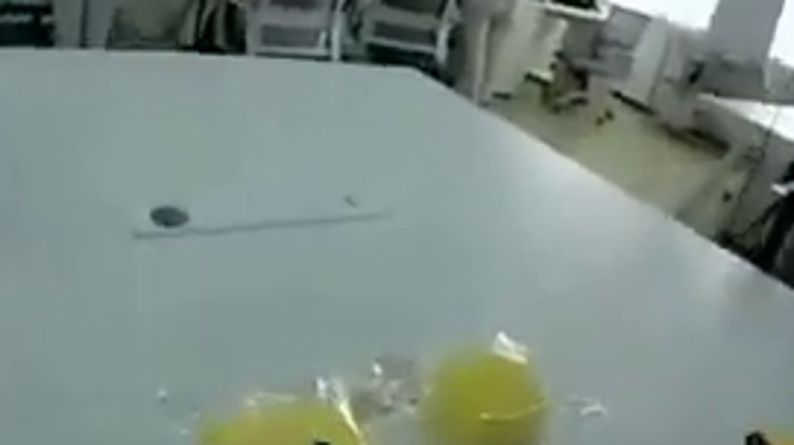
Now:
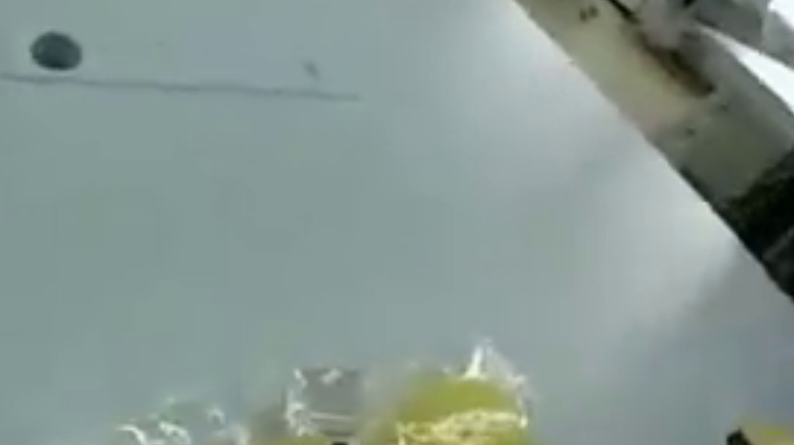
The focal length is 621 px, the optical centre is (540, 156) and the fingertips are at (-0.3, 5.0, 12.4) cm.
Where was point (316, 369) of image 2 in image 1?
[385, 363]
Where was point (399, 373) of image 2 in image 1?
[443, 360]
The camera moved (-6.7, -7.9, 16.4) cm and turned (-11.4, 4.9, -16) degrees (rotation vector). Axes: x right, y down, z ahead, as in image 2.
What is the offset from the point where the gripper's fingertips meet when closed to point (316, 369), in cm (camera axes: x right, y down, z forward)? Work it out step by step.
Match in image 1: (385, 363)
Lens distortion: noticeable, but triangulation still works here
With the camera's turn undone = (385, 363) rotated by (11.4, -4.9, 16) degrees = (301, 181)
Parallax in y = 181 - 369 = -188 px
Pixels from centre = 181 - 156 = 25 px
Depth = (focal length · move down - pixels from centre · move ahead) / parallax = (621 · (-7.9) - 25 · 16.4) / (-188) = (-4905.9 - 410) / (-188) = -5315.9 / (-188) = 28.3 cm
Right of the camera ≈ -11.2 cm
Down from the camera ≈ 10.7 cm
Offset = (right, down, depth) - fingertips = (-11.2, 10.7, 28.3) - (-0.3, 5.0, 12.4) = (-10.9, 5.7, 15.9) cm
Between the fingers? no
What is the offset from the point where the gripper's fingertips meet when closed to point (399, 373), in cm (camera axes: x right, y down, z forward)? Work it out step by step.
Match in image 1: (443, 360)
Lens distortion: noticeable, but triangulation still works here
With the camera's turn undone = (443, 360) rotated by (11.4, -4.9, 16) degrees = (358, 193)
Parallax in y = 193 - 373 = -180 px
Pixels from centre = 193 - 156 = 37 px
Depth = (focal length · move down - pixels from centre · move ahead) / parallax = (621 · (-7.9) - 37 · 16.4) / (-180) = (-4905.9 - 606.8) / (-180) = -5512.7 / (-180) = 30.6 cm
Right of the camera ≈ -7.4 cm
Down from the camera ≈ 11.4 cm
Offset = (right, down, depth) - fingertips = (-7.4, 11.4, 30.6) - (-0.3, 5.0, 12.4) = (-7.1, 6.4, 18.2) cm
Between the fingers? no
